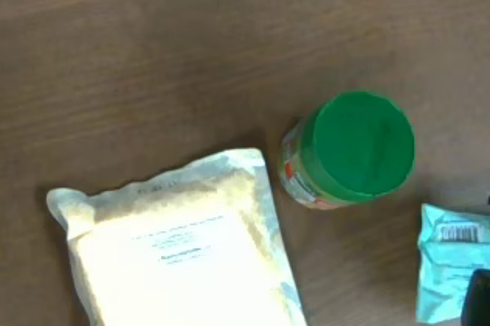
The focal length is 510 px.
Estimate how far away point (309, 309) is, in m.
0.351
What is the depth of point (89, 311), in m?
0.312
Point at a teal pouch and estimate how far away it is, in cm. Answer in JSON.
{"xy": [459, 236], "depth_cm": 36.2}
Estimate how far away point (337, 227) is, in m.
0.370
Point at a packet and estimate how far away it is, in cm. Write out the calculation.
Position in the image: (180, 264)
Endpoints: (90, 318), (290, 272)
Span in the image = √((290 − 90)² + (318 − 272)²) = 205 px
Actual span ≈ 13.3 cm
Depth = focal length × actual span / span in the image = 510 × 13.3 / 205 = 33.1 cm
